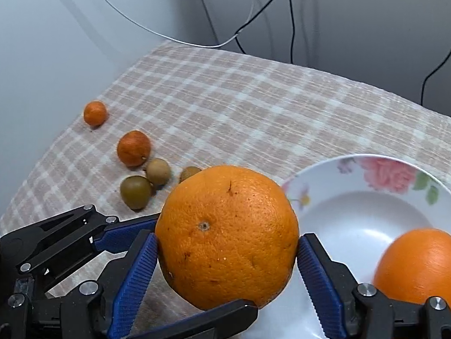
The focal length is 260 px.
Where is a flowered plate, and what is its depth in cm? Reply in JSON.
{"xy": [357, 202], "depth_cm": 18.3}
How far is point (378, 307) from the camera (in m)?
0.062
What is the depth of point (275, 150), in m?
0.252
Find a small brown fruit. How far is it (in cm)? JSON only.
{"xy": [133, 148], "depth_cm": 27.1}
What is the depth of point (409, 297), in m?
0.098
